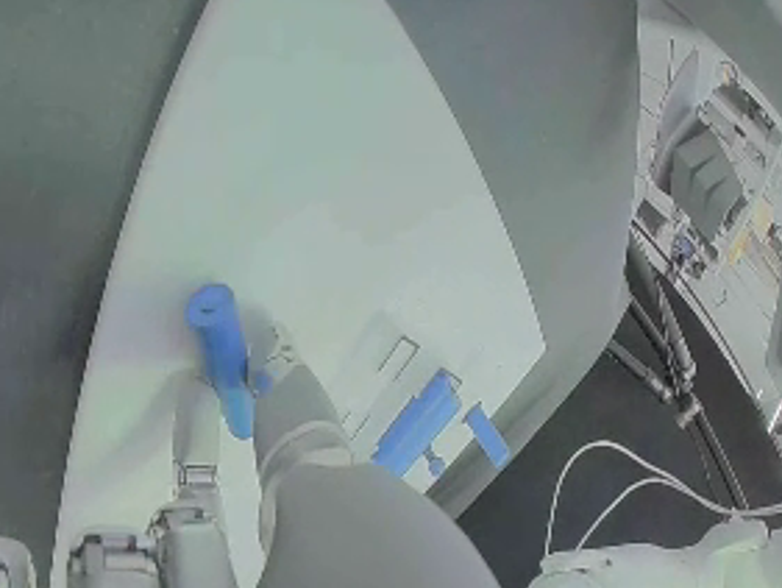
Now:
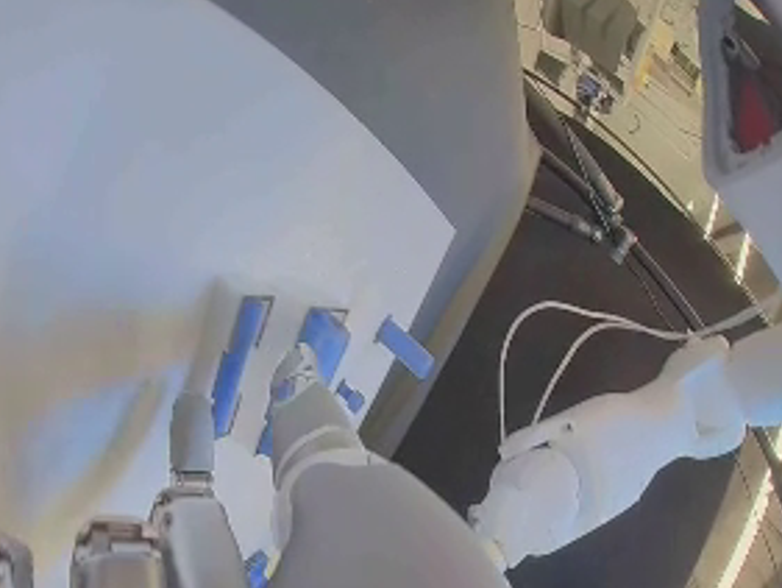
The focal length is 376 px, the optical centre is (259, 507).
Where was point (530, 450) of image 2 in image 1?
[569, 571]
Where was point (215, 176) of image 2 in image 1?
[409, 235]
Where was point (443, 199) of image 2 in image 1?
[545, 316]
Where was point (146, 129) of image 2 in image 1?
[384, 178]
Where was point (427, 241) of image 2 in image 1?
[522, 346]
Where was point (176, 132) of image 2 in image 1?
[399, 190]
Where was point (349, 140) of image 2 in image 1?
[495, 244]
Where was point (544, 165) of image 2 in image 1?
[630, 313]
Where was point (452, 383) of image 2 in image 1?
[506, 490]
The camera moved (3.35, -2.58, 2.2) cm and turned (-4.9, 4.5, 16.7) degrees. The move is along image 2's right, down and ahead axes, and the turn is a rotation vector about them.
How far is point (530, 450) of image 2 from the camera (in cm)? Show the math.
Match in image 1: (569, 571)
Lens distortion: too large to triangulate
Depth ≈ 34.2 cm
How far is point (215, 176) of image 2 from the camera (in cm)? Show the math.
Match in image 1: (409, 235)
Lens distortion: too large to triangulate
Depth ≈ 9.6 cm
